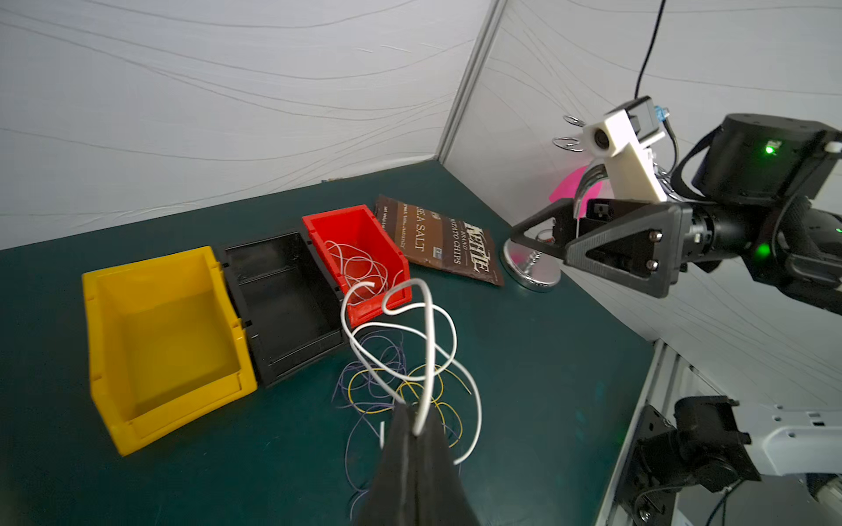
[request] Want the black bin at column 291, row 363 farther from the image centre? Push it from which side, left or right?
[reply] right
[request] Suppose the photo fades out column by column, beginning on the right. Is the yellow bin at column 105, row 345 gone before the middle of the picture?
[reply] no
